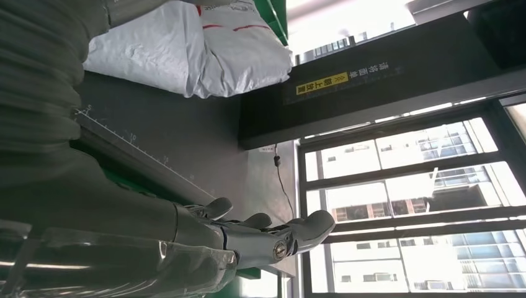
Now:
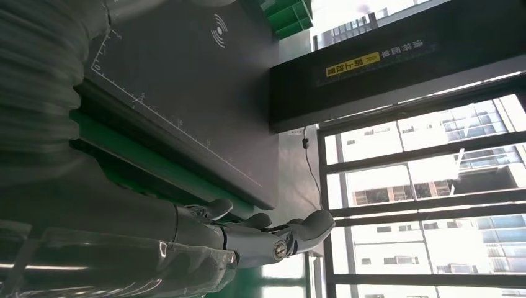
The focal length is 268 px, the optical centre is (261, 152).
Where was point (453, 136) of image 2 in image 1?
[428, 155]
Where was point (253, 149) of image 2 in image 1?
[219, 167]
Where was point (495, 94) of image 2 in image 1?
[464, 116]
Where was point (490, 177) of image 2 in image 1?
[462, 196]
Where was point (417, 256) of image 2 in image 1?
[396, 273]
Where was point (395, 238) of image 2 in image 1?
[373, 255]
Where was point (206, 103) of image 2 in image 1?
[167, 119]
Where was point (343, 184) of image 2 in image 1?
[323, 201]
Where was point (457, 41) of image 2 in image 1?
[420, 65]
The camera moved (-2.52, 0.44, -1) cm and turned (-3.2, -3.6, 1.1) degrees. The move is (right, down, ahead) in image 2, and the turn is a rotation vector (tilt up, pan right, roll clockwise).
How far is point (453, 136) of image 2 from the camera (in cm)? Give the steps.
In image 1: (428, 155)
Lens distortion: small
Without the rotation = (428, 155) rotated by (3.2, 3.6, -1.1) degrees = (452, 136)
Parallax in x = 452 − 453 = -1 px, too small to triangulate
Estimated depth ≈ 277.0 cm
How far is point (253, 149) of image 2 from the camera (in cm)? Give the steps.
In image 1: (219, 167)
Lens distortion: small
Without the rotation = (219, 167) rotated by (3.2, 3.6, -1.1) degrees = (236, 153)
Parallax in x = 236 − 253 = -17 px
Pixels from centre = 236 − 261 = -25 px
Depth = (focal length × move right − pixels from centre × move ahead) / parallax = (268 × (-2.52) − (-25) × (-1)) / (-17) = (-675.36 − 25) / (-17) = -700.36 / (-17) = 41.2 cm
